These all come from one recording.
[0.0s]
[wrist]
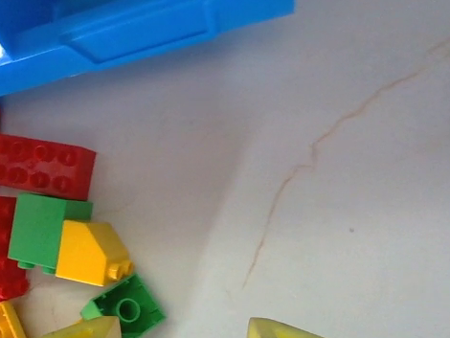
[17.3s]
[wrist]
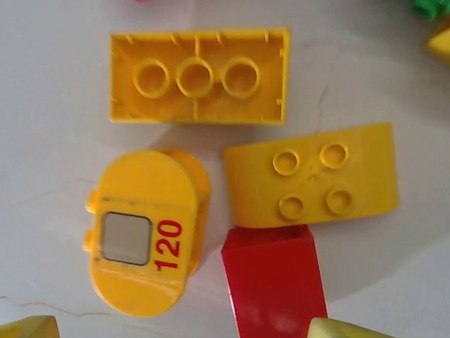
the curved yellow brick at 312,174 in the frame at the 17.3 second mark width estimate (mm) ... 31
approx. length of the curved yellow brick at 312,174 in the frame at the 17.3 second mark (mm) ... 60
